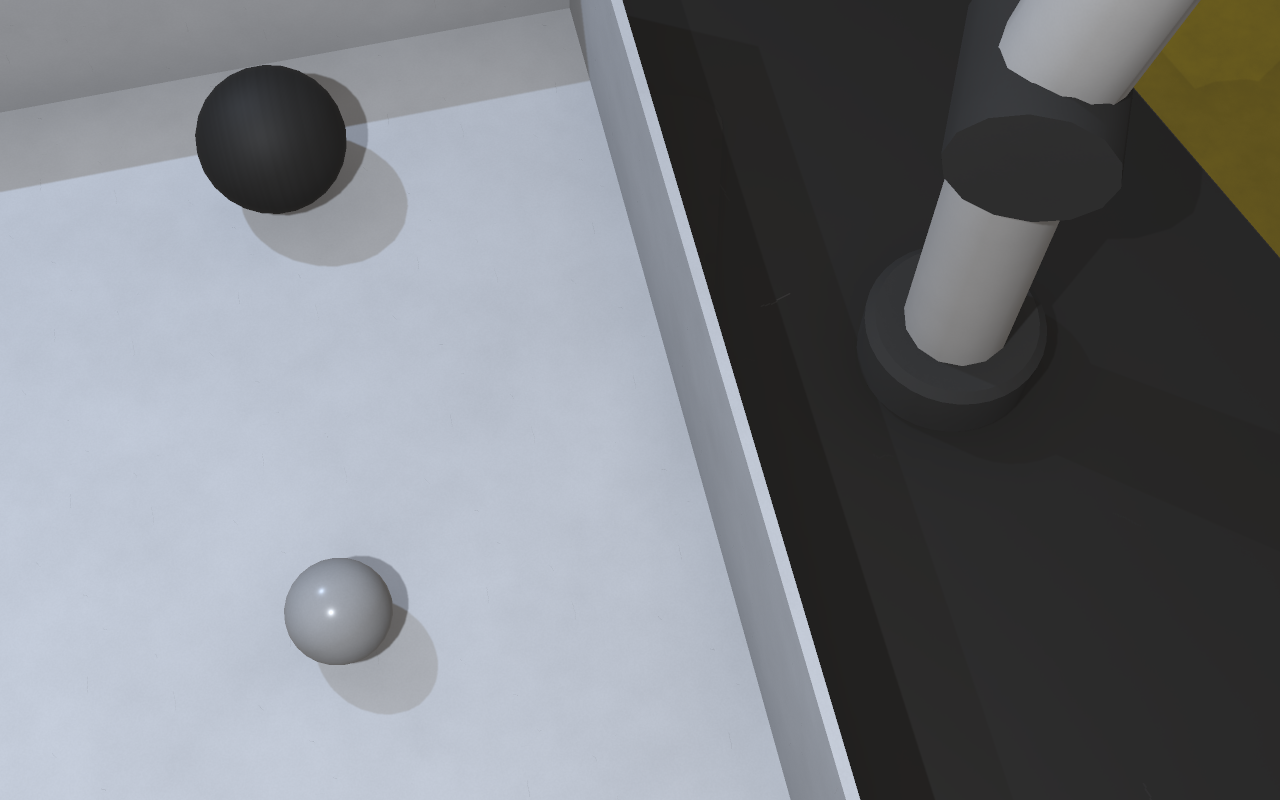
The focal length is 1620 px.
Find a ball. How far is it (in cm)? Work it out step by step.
Pixel: (338, 611)
Opposite edges: (284, 611), (392, 611)
Apparent size = 392 - 284 = 108 px
Actual size: about 4.2 cm
Depth = focal length * actual size / apparent size = 1620 * 4.2 / 108 = 63.0 cm
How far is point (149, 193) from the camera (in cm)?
76.2
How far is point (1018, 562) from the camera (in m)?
0.688
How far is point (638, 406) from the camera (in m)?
0.715
